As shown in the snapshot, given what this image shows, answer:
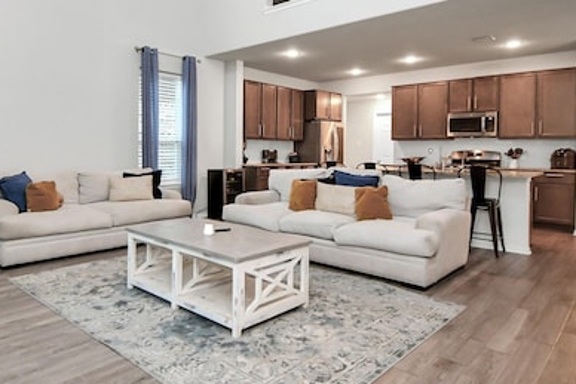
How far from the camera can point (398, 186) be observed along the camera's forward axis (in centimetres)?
441

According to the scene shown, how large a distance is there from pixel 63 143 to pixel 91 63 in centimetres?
114

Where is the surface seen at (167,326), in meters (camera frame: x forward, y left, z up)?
(2.65, 0.77, -0.84)

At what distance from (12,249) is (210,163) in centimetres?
364

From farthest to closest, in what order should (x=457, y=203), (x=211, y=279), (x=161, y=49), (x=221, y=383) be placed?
1. (x=161, y=49)
2. (x=457, y=203)
3. (x=211, y=279)
4. (x=221, y=383)

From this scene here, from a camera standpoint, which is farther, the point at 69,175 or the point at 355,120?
the point at 355,120

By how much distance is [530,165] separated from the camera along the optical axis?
7.05m

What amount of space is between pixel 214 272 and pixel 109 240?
167 cm

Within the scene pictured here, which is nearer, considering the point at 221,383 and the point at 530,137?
the point at 221,383

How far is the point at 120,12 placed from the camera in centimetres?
545

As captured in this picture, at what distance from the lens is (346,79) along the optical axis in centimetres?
885

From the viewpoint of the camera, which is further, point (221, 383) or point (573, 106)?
point (573, 106)

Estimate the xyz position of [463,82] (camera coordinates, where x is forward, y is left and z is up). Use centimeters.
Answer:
(727, -296, 190)

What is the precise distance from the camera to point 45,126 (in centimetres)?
481

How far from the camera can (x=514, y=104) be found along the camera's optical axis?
22.4ft

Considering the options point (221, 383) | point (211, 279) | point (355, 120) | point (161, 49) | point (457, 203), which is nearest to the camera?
point (221, 383)

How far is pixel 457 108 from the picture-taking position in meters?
7.35

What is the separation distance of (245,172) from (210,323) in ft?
14.7

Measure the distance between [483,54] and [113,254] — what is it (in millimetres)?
6038

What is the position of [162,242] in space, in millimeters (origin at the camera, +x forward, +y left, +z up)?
(3010, 927, -360)

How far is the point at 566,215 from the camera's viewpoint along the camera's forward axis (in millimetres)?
6417

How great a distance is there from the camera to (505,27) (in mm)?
5165

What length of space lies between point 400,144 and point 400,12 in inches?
159
